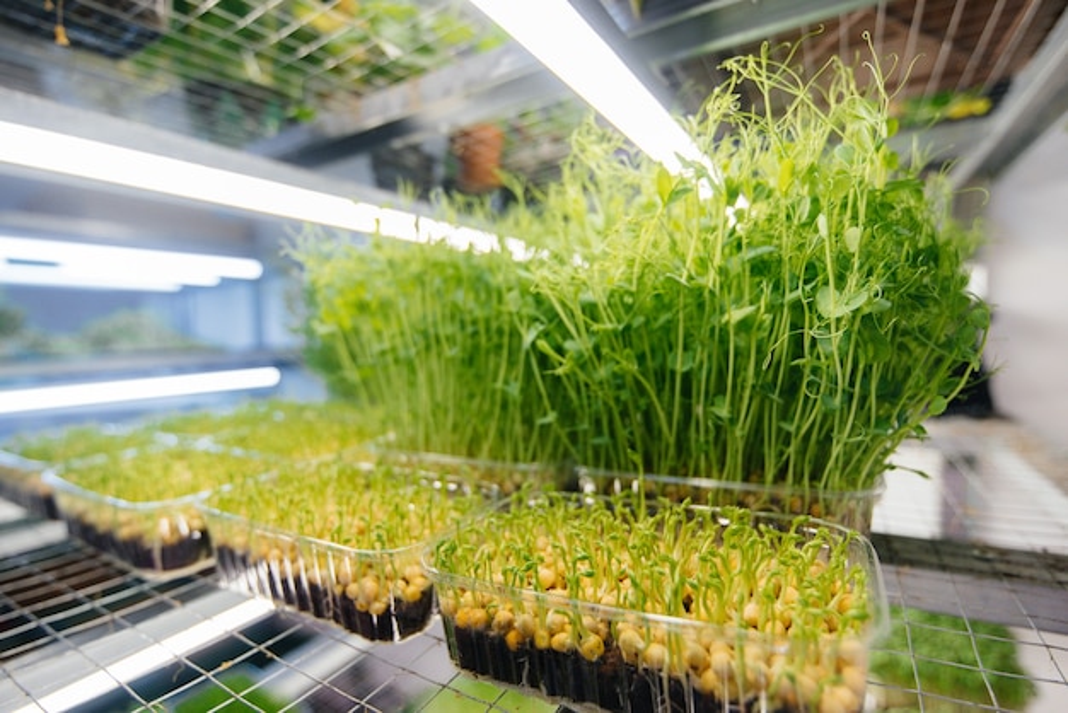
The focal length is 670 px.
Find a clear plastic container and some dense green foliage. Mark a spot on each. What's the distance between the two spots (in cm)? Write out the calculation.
Clear plastic container: pixel (742, 495), depth ≈ 38.1 cm
Dense green foliage: pixel (678, 302), depth ≈ 36.9 cm
Gap across the image ≈ 11.6 cm
Depth gap = 38.1 − 36.9 = 1.2 cm
Straight-line distance = √(gap across the image² + depth gap²) = √(11.6² + 1.2²) = 11.7 cm
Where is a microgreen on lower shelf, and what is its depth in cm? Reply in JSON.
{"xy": [338, 539], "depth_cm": 33.6}
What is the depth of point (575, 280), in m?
0.375
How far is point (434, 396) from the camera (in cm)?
52.8
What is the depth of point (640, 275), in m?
0.380
